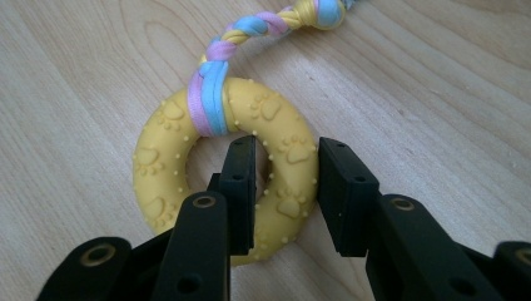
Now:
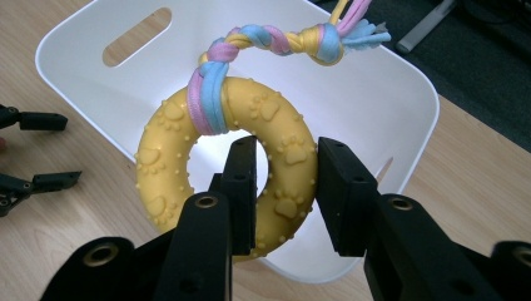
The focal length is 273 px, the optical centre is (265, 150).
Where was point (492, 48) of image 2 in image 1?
out of view
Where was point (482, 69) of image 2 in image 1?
out of view
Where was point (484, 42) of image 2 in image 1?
out of view
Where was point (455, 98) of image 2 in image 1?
out of view
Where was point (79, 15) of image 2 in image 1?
out of view
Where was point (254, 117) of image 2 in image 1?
moved
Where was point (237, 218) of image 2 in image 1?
on the gripper
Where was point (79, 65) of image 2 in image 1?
out of view
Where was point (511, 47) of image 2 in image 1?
out of view
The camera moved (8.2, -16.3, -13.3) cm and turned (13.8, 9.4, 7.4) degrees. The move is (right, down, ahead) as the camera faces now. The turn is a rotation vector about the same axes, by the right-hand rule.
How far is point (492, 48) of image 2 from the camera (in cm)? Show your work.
Match in image 1: out of view, so can't triangulate
Depth by eye: about 130.0 cm
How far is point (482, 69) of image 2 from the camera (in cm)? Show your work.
Match in image 1: out of view, so can't triangulate
Depth by eye: about 124.6 cm
